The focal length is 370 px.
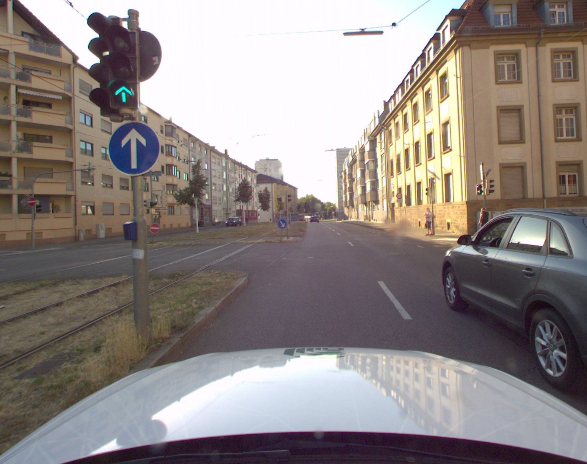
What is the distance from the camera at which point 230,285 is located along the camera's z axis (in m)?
7.38

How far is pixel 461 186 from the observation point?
21880mm

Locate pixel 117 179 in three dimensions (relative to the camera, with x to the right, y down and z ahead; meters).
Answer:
(-18.68, -5.59, 39.91)

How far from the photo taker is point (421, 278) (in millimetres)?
8354

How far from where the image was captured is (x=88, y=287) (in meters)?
8.44

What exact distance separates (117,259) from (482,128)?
20157 mm

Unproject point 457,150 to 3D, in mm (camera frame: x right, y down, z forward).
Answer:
(10173, -4954, 22077)

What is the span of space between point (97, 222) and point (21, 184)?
8.32 m

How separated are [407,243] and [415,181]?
15.0 meters

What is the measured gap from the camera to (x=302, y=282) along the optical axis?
325 inches

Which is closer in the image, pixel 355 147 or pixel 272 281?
pixel 272 281

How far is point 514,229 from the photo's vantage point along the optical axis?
4.03m

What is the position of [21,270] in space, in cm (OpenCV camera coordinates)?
(-866, 116, 1231)

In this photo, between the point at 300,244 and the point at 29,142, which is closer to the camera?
the point at 300,244

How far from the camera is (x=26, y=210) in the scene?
95.6ft

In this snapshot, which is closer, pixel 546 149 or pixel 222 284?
pixel 222 284

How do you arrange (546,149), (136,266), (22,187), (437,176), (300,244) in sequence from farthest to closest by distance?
(22,187) > (437,176) > (546,149) > (300,244) > (136,266)

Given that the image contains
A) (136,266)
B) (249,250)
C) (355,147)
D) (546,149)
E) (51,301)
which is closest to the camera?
(51,301)

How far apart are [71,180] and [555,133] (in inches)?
1406

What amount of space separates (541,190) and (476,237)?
19.9 meters

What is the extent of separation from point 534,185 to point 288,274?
18608mm

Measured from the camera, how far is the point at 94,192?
3609 centimetres

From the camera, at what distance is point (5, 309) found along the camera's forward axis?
22.2ft
